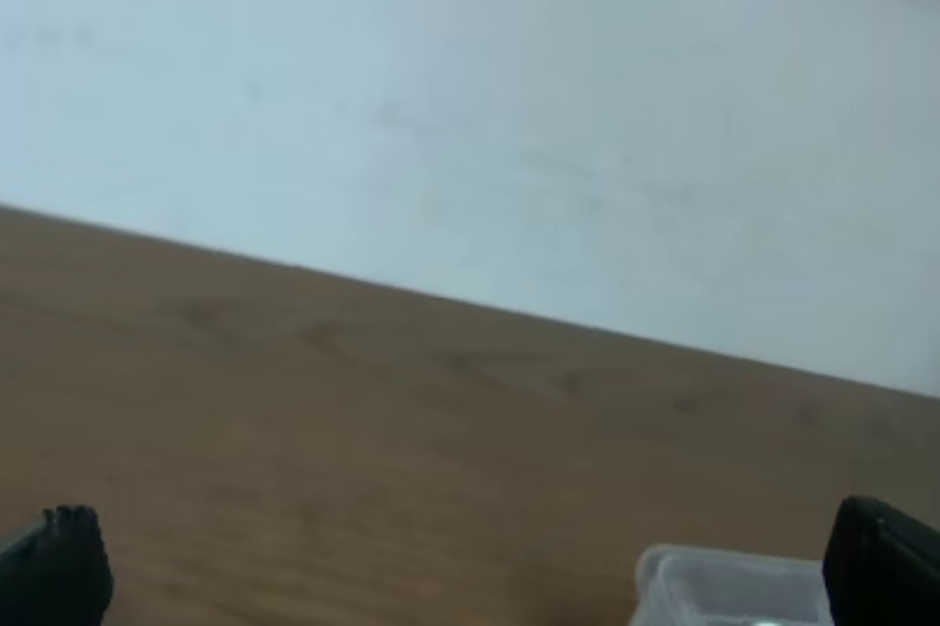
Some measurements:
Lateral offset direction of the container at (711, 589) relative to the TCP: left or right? Right.
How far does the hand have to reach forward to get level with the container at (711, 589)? Roughly 15.9 cm.
